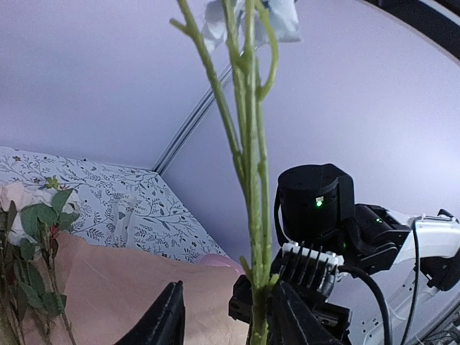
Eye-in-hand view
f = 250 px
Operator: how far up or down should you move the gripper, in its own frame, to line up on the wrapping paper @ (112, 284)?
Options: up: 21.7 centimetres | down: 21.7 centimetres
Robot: down: 21.7 centimetres
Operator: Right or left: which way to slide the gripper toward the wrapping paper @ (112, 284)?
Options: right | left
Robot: left
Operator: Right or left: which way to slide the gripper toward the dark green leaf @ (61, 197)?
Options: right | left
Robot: left
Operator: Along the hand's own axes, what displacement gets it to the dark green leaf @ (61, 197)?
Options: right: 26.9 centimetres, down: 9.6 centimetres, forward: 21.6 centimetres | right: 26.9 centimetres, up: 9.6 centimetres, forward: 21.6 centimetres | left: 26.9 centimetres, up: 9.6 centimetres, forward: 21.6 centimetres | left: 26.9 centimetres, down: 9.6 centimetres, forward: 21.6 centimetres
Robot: left: 26.9 centimetres, down: 9.6 centimetres, forward: 21.6 centimetres
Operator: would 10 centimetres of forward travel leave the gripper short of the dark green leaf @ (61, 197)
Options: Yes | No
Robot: Yes
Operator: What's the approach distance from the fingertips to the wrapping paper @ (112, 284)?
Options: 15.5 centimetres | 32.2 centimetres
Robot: 15.5 centimetres
